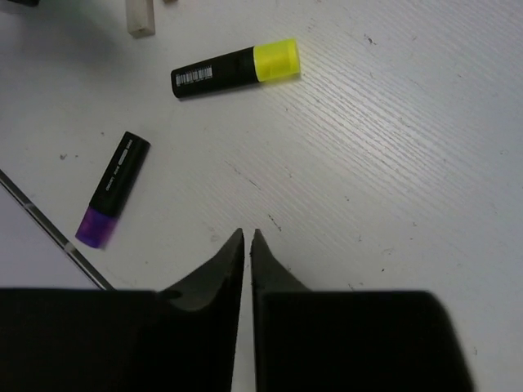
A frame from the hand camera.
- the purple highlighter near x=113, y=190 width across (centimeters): 2.6
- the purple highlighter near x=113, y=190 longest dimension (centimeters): 10.5
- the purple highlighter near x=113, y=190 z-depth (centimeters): 27.2
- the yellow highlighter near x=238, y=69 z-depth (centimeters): 24.3
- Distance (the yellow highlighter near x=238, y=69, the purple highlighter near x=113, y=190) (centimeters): 14.5
